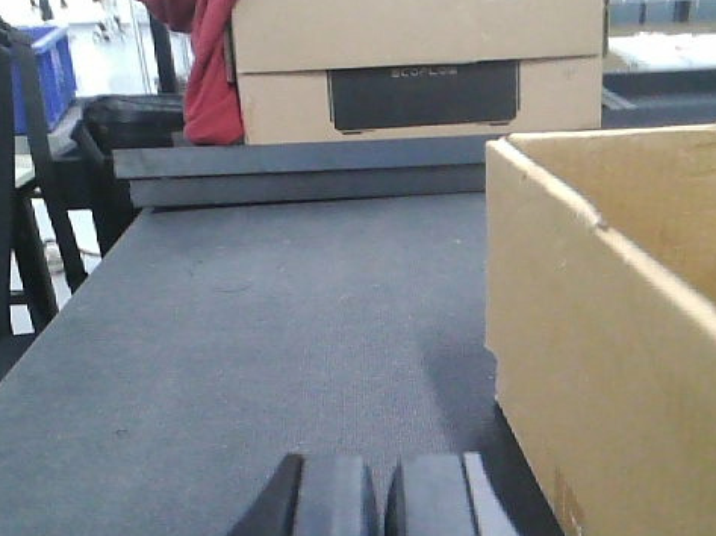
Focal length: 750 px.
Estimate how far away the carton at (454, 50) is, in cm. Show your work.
True span ≈ 45.9 cm
Endpoints: (233, 50), (601, 50)
Span in the image = 601 - 233 = 368 px
Depth = focal length × true span / span in the image = 750 × 45.9 / 368 = 93.5 cm
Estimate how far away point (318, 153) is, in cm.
95.8
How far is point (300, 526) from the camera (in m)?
0.085
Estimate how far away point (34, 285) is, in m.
1.423
